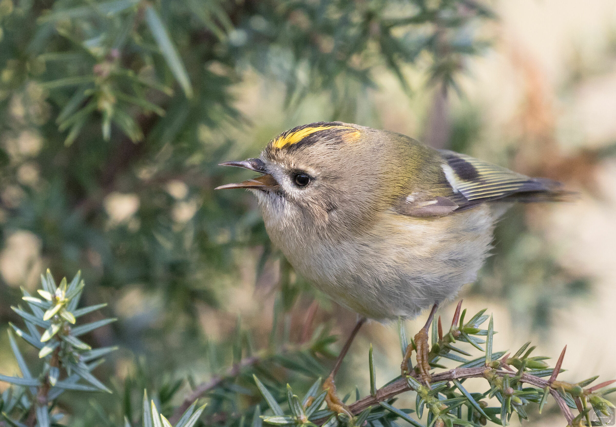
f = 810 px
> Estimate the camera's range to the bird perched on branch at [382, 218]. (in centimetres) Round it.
19
